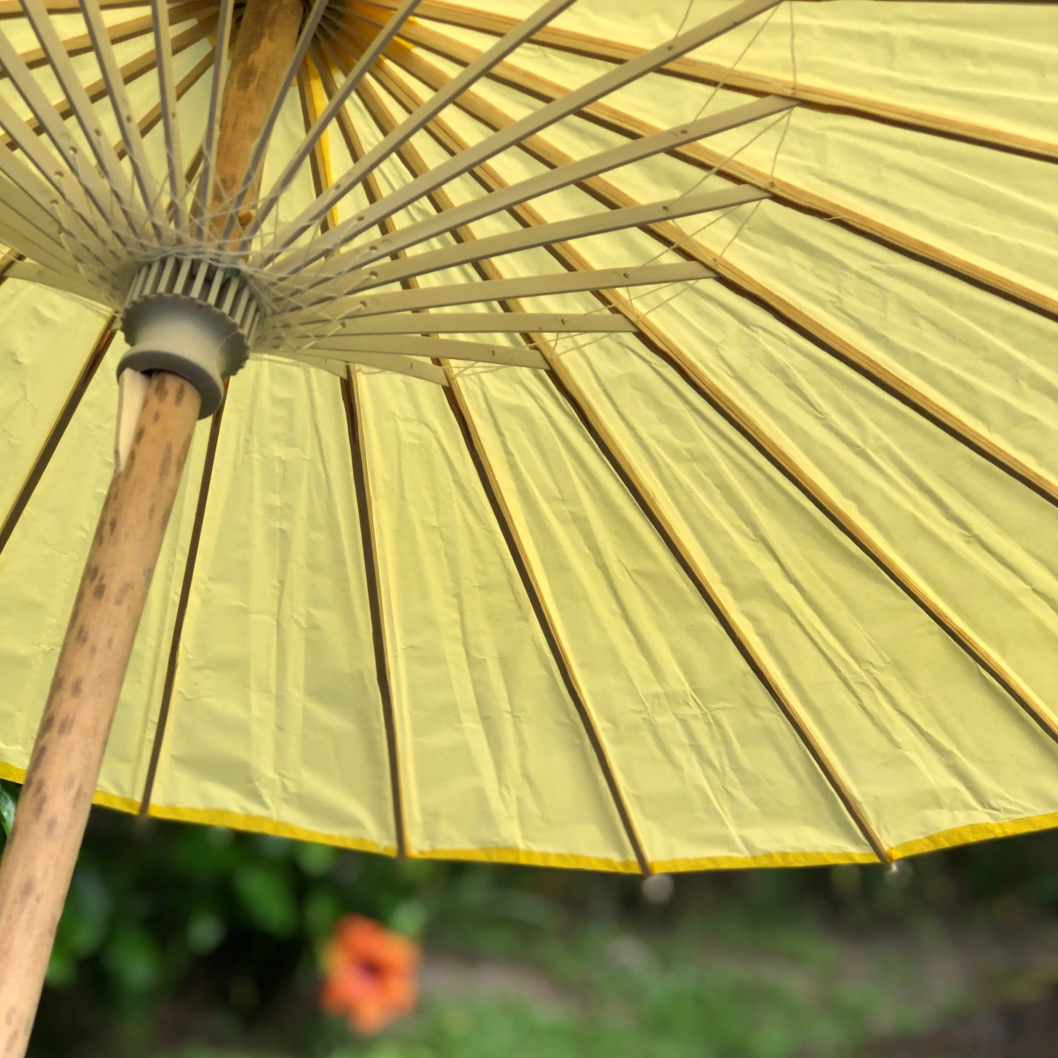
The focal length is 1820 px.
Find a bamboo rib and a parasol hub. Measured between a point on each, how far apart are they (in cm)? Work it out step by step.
Bamboo rib: pixel (508, 525), depth ≈ 82.8 cm
Parasol hub: pixel (189, 324), depth ≈ 67.6 cm
Difference in the image plane ≈ 13.8 cm
Depth difference = 82.8 − 67.6 = 15.2 cm
Straight-line distance = √(difference in the image plane² + depth difference²) = √(13.8² + 15.2²) = 20.5 cm
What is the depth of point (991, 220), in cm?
71.4
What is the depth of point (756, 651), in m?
0.82
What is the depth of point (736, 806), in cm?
85.2
